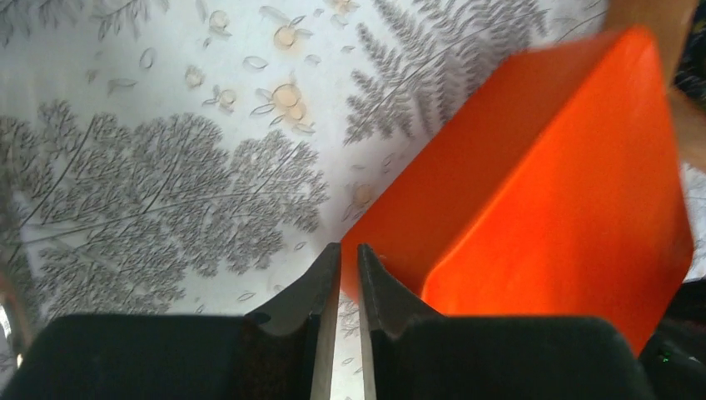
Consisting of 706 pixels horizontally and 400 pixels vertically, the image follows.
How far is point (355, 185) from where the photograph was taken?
0.18 meters

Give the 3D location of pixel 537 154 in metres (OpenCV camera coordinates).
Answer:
(0.075, -0.020, 0.146)

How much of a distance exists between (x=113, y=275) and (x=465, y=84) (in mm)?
192

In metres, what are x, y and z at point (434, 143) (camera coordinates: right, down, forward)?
(0.042, -0.032, 0.190)

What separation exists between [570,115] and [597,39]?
5.0 cm

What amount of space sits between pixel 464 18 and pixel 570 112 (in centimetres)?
8.0

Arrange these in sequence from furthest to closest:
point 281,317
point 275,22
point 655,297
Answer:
point 655,297 → point 275,22 → point 281,317

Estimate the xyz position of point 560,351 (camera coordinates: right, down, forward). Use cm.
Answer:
(1.9, 1.3, 3.2)

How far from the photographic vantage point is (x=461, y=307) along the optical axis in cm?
14.0

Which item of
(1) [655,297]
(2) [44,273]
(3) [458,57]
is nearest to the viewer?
(2) [44,273]

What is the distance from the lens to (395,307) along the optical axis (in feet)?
0.27

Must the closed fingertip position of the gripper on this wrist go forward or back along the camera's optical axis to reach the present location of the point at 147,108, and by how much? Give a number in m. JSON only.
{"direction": "back", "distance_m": 0.020}

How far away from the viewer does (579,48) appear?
0.565ft

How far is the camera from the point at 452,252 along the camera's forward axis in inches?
5.19

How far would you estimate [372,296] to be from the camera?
0.09 meters

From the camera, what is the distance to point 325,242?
175 millimetres

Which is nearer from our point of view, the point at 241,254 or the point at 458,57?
the point at 241,254

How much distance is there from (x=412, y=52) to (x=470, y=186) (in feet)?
0.26

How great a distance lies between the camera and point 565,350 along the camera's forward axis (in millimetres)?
32

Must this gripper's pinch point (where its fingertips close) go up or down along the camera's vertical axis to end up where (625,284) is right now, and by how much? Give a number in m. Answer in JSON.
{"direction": "down", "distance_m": 0.028}

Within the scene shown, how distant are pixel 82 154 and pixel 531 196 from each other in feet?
0.56

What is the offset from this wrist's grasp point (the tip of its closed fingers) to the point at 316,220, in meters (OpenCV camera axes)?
(-0.016, -0.011, 0.021)

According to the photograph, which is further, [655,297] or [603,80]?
[655,297]

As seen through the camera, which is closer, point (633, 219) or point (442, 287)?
point (442, 287)

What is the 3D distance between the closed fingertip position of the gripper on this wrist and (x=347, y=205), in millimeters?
33

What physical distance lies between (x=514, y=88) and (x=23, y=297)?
0.22 m

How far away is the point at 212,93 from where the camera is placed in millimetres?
139
